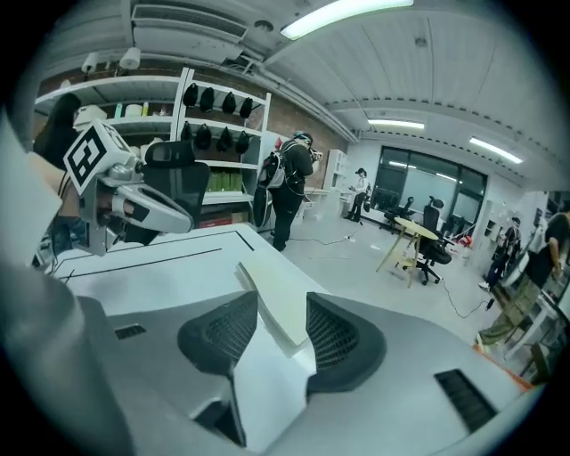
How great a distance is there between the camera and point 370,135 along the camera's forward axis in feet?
11.045

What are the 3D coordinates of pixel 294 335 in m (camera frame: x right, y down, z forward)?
(0.010, 0.117, 0.121)

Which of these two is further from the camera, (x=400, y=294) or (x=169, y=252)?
(x=400, y=294)

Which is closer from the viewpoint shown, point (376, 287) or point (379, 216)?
point (376, 287)

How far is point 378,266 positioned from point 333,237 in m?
0.965

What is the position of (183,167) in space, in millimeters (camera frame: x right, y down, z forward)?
(-614, -355, 659)

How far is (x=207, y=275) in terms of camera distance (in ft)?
0.682

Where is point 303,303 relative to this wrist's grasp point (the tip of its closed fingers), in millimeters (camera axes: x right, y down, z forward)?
(31, 46, 52)

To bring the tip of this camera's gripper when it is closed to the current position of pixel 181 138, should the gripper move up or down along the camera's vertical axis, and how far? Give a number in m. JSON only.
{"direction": "up", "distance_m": 0.851}

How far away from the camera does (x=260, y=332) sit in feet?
0.455

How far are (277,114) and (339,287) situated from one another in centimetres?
296.6

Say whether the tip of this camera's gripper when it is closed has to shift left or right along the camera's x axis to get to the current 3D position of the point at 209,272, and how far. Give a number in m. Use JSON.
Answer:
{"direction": "left", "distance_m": 0.127}

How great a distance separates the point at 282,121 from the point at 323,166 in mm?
1685

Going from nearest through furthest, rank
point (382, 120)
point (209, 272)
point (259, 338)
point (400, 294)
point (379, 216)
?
point (259, 338), point (209, 272), point (400, 294), point (382, 120), point (379, 216)

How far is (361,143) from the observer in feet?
12.198

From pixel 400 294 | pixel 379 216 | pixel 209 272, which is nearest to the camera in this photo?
pixel 209 272

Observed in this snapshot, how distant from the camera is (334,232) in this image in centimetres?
262.8

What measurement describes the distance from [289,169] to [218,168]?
1039 mm

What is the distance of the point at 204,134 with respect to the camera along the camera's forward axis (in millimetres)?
1010

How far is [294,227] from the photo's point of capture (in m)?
2.530

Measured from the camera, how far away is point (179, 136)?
0.916 m

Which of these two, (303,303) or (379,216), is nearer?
(303,303)

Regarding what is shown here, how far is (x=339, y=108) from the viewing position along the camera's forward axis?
91.80 inches

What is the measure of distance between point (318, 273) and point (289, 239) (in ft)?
2.622

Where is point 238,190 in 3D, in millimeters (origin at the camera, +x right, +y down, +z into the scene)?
(-650, -509, 1782)

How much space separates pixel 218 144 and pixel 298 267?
5.216 feet

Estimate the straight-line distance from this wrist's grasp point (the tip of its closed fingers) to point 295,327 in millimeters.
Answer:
66
